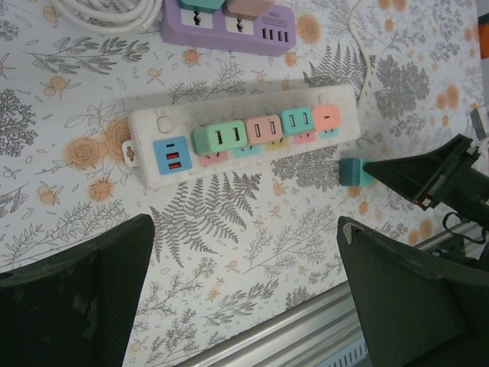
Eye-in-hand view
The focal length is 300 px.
In a pixel editor, which arrow, right or left, would you hold to drag a marker placed on the purple power strip @ (272,38) over to the white power strip @ (151,125)?

left

Which one, the white power strip @ (151,125) or the purple power strip @ (272,38), is not the leftmost of the two?

the purple power strip

